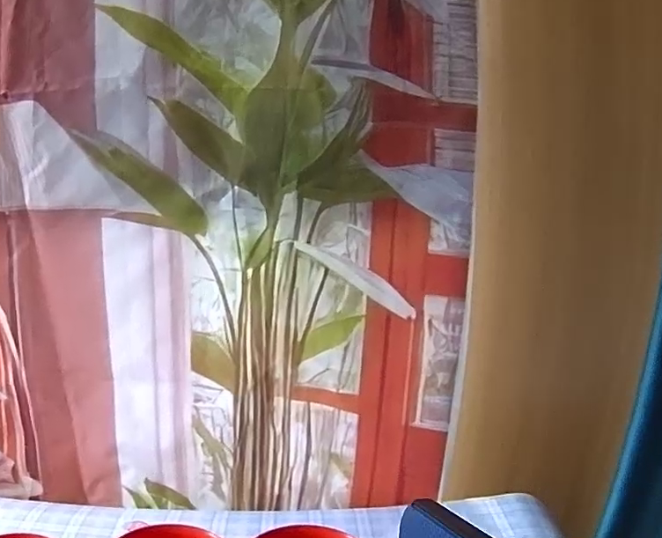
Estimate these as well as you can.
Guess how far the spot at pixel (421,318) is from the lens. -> approx. 73 cm
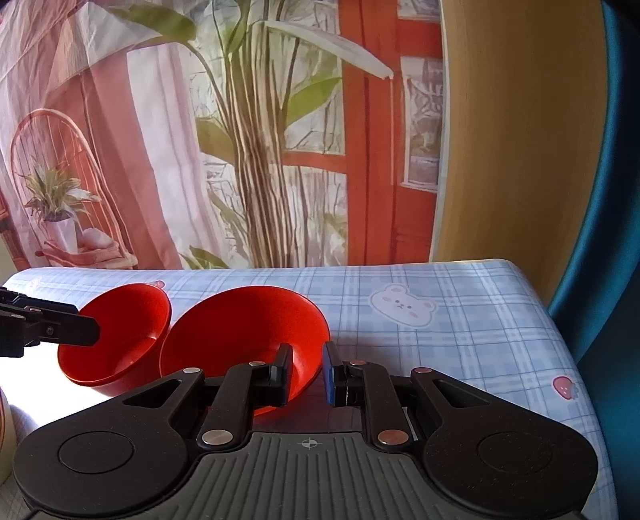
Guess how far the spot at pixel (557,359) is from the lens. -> approx. 20 cm
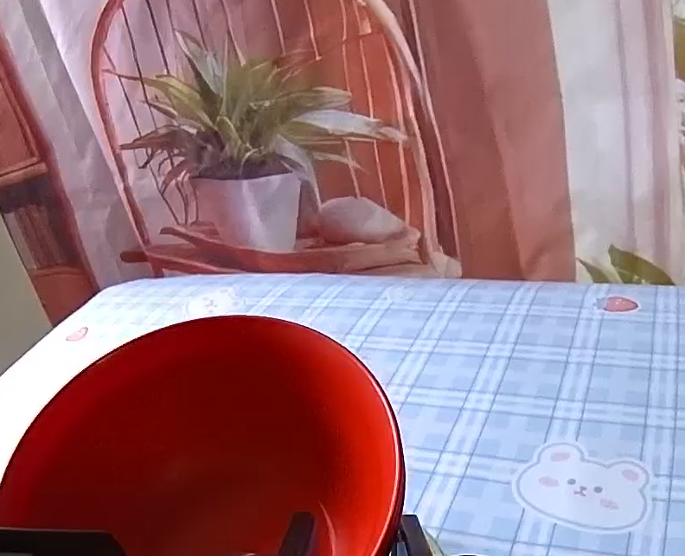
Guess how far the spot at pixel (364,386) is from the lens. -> approx. 17 cm
